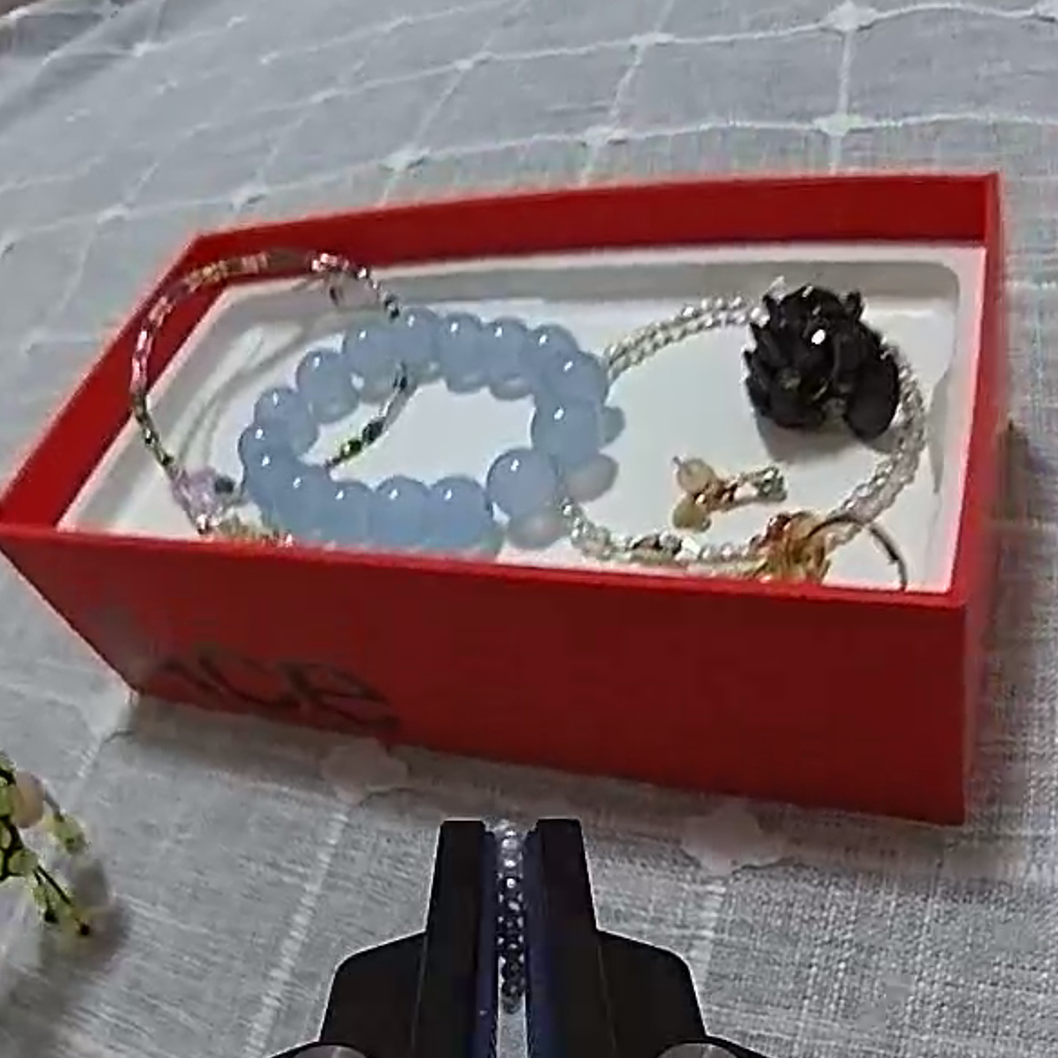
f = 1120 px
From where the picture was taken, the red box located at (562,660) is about 16 cm away.
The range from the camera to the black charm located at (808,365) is 17 cm.
